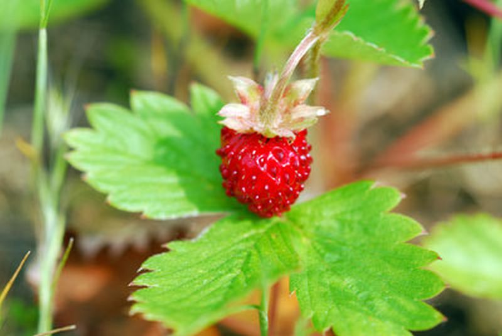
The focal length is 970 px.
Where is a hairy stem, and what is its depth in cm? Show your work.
Pixel: (286, 76)
Edge pixels: (262, 121), (312, 29)
Size in pixels = sqrt((312 - 262)^2 + (121 - 29)^2) = 105 px
Real size ≈ 1.3 cm
Distance from the camera = focal length * real size / size in pixels = 970 * 1.3 / 105 = 12.0 cm
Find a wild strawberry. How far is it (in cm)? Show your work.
Pixel: (267, 143)
Edge pixels: (259, 215), (275, 76)
Size in pixels = sqrt((275 - 259)^2 + (215 - 76)^2) = 140 px
Real size ≈ 1.8 cm
Distance from the camera = focal length * real size / size in pixels = 970 * 1.8 / 140 = 12.5 cm
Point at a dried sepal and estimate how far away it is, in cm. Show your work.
Pixel: (285, 108)
Edge pixels: (218, 113), (324, 108)
Size in pixels = sqrt((324 - 218)^2 + (113 - 108)^2) = 106 px
Real size ≈ 1.4 cm
Distance from the camera = focal length * real size / size in pixels = 970 * 1.4 / 106 = 12.8 cm
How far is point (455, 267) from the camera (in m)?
0.175
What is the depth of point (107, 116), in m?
0.148
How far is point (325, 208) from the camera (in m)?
0.133
